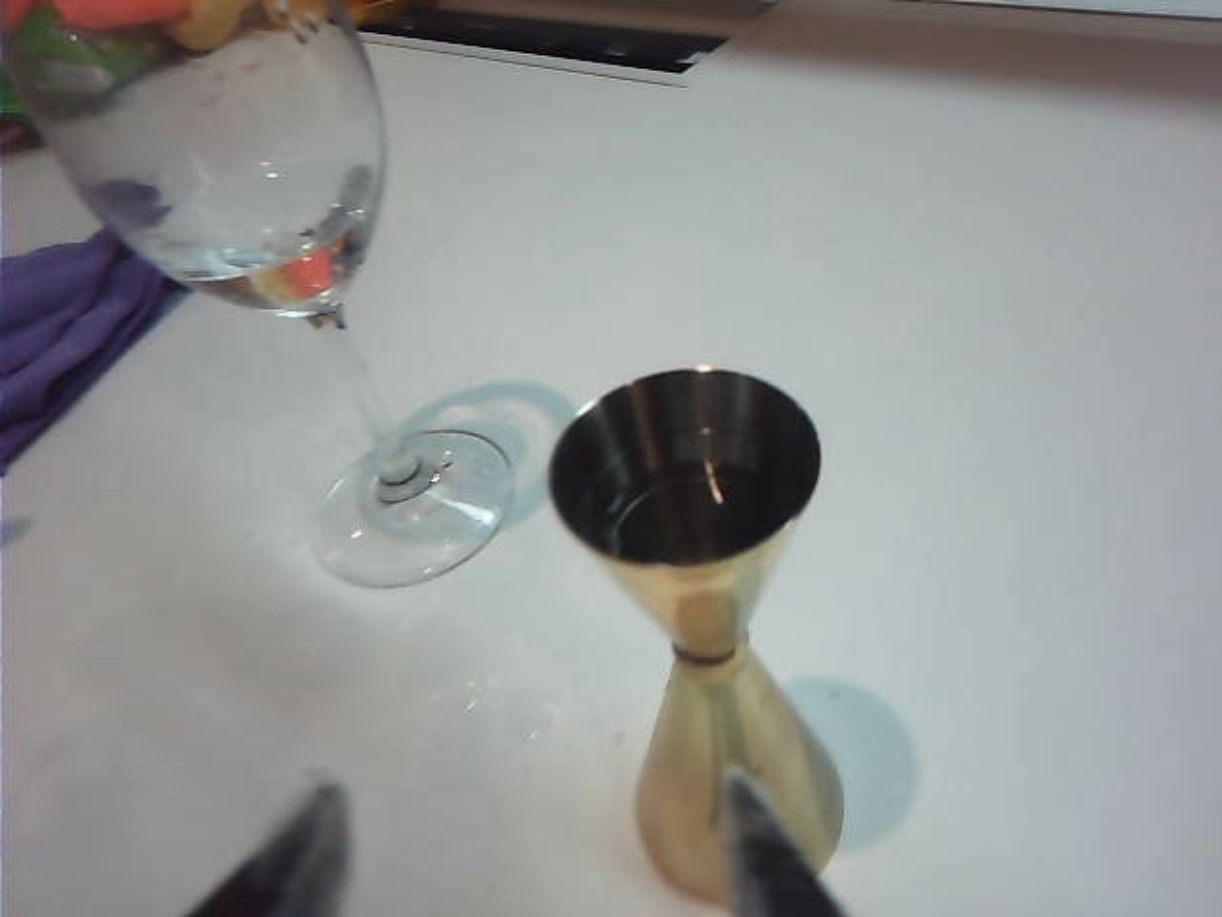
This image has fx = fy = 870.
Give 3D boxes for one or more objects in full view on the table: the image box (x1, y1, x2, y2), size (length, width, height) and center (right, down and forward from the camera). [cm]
gold metal jigger: [550, 367, 844, 904]; [4.8, 4.1, 12.4]; [2.1, 4.5, 18.1] cm

